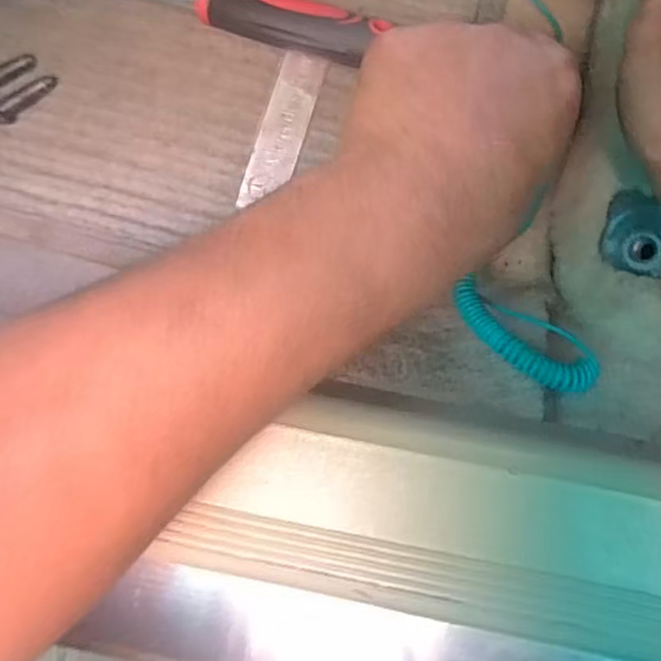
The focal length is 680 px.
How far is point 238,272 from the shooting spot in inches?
8.20

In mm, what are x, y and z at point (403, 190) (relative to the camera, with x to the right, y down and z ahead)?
(23, -45, 214)

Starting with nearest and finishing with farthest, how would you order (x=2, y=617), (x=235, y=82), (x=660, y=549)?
(x=2, y=617) < (x=660, y=549) < (x=235, y=82)

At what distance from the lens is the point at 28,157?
0.384 meters

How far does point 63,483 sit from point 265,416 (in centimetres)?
5.3

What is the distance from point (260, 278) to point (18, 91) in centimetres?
24.9

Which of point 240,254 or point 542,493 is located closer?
point 240,254

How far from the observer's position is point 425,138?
0.720 feet

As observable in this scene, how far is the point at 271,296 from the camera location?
20.4 centimetres

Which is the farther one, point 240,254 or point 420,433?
point 420,433

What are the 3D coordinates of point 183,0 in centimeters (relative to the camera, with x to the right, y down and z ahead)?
(-7.6, -16.9, 34.0)

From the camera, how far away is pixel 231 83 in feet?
1.141

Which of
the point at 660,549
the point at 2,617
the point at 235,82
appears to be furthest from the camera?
the point at 235,82

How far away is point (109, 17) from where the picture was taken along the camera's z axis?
0.360m

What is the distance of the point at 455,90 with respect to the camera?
0.225 m

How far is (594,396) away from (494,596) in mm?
86

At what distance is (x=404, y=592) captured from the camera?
24.4 centimetres

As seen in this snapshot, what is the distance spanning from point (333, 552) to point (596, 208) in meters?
0.194

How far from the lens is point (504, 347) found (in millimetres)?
282

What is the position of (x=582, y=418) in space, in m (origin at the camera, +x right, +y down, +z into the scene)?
(0.098, 0.034, 0.260)

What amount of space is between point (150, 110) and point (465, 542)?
25.7 cm

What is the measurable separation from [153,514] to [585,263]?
8.59 inches
